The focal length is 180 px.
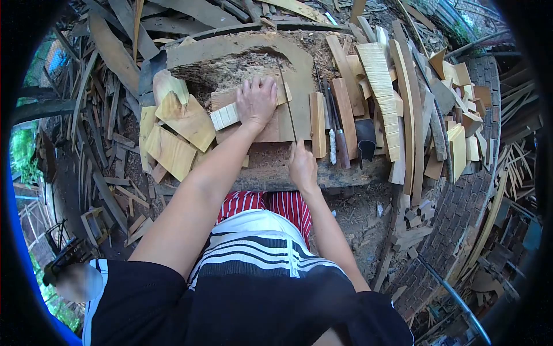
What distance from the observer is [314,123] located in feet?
1.812

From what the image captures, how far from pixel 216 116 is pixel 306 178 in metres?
0.272

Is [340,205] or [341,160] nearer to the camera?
[341,160]

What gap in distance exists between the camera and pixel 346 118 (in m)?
0.553

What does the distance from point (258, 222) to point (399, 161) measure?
55.1 cm

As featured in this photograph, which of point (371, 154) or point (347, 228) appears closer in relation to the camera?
point (371, 154)

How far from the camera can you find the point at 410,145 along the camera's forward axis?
52.3 cm

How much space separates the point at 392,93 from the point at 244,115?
47.6 centimetres

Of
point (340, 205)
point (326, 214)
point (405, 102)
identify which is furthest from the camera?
point (340, 205)

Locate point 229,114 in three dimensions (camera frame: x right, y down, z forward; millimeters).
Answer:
(-122, -148, 413)

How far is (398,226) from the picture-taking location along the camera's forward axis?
4.449ft

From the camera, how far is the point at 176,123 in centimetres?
50.0

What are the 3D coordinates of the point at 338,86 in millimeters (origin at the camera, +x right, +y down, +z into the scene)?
(201, -291, 515)

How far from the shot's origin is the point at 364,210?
139.5 cm

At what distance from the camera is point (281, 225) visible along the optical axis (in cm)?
39.7

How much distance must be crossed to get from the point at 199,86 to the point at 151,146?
0.893ft

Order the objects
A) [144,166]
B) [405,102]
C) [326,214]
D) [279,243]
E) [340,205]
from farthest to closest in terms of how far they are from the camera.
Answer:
1. [340,205]
2. [144,166]
3. [405,102]
4. [326,214]
5. [279,243]

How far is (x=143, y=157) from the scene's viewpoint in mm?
559

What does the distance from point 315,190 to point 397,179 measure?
15.86 inches

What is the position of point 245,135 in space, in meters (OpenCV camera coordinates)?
(-0.065, -0.076, 0.344)

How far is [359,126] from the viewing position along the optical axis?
0.575 meters

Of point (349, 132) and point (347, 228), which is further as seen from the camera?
point (347, 228)

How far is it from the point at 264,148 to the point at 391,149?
1.452ft
